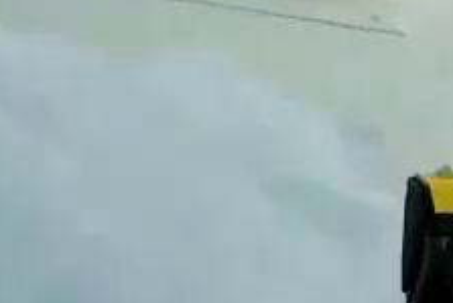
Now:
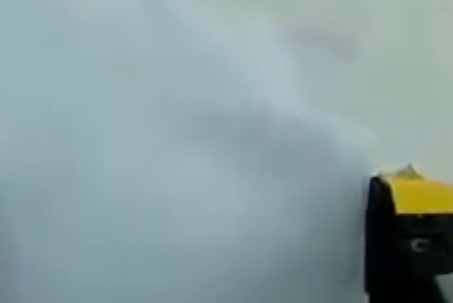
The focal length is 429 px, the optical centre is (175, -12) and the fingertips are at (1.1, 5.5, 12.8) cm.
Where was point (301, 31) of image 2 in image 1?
[349, 124]
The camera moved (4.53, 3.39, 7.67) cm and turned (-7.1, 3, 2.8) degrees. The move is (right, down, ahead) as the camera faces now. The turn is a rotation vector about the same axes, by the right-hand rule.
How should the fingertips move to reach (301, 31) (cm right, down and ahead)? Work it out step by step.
Same point in image 1: (349, 124)
Lens distortion: too large to triangulate
Depth ≈ 20.7 cm
Right of the camera ≈ 6.3 cm
Down from the camera ≈ 2.2 cm
From the fingertips = (right, down, depth) - fingertips = (6.3, 2.2, 20.7) - (1.1, 5.5, 12.8) = (5.2, -3.3, 7.9) cm
If I closed now, would that point be between the fingertips? no
